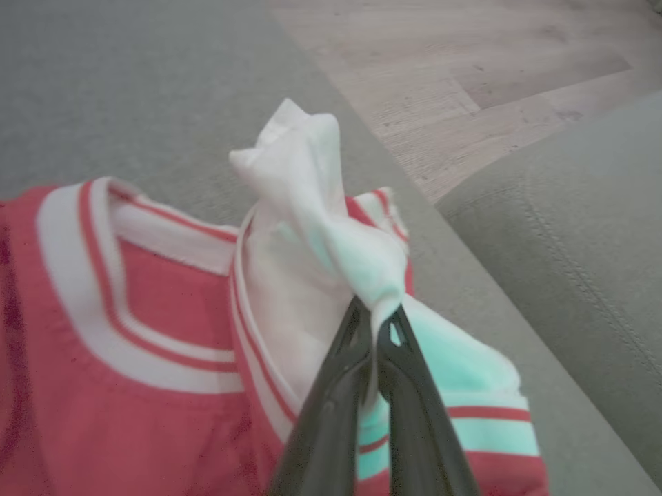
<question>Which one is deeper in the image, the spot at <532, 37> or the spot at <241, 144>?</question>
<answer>spot at <532, 37></answer>
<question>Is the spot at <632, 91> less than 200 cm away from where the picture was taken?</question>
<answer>yes</answer>
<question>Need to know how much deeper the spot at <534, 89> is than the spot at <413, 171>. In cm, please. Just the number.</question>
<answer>31.5</answer>
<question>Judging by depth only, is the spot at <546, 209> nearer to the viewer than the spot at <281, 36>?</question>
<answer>no</answer>
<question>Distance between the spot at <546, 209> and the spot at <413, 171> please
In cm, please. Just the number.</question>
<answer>48.2</answer>
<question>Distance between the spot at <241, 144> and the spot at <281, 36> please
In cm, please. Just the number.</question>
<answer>11.3</answer>
